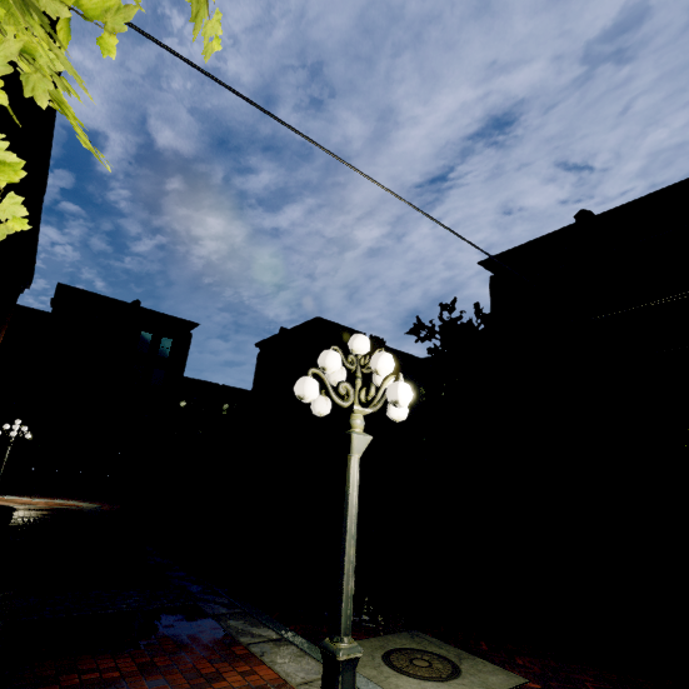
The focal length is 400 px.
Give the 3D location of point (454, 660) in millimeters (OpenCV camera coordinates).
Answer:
(1562, 4552, 6160)

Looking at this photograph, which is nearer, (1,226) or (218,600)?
(1,226)

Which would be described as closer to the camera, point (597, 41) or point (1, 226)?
point (1, 226)

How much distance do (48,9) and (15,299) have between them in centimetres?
2269

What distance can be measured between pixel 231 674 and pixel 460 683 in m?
2.92

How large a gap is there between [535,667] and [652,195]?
19.3 meters

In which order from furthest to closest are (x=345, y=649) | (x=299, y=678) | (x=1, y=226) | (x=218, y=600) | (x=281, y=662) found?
(x=218, y=600) > (x=281, y=662) > (x=299, y=678) > (x=345, y=649) > (x=1, y=226)

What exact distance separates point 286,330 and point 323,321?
497 centimetres

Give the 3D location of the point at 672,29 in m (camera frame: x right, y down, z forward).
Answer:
(56.33, -54.81, 68.39)

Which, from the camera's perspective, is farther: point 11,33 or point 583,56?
point 583,56

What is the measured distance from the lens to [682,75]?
69312 millimetres

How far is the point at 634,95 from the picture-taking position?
74.6 m

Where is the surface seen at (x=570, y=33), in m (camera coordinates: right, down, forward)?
(44.79, -62.46, 78.11)

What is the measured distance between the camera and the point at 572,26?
255ft

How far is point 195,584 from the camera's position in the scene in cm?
817

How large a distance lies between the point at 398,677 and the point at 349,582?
2834mm

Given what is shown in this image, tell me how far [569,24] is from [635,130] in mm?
25387

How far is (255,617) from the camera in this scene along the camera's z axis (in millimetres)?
6675

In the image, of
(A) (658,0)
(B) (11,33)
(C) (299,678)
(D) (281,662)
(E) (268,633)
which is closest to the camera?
(B) (11,33)

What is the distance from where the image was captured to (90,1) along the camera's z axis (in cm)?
92

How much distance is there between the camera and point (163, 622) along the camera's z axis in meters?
6.17

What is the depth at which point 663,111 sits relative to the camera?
72306 millimetres

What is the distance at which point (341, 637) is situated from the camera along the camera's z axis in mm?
3580
